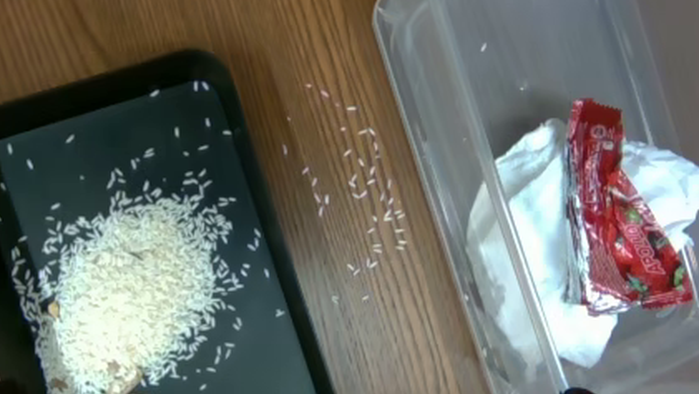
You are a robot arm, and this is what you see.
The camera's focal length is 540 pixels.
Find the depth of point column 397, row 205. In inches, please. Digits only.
15.2

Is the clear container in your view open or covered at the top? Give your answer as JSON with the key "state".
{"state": "open"}

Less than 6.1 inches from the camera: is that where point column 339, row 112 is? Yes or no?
No

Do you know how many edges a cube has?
A cube has twelve edges.

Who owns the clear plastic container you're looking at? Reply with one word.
Unknown

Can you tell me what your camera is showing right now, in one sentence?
A black tray with a pile of white rice sits on a wooden surface with some grains scattered beside it, next to a clear plastic container holding shiny red packaging and a crumpled white material.

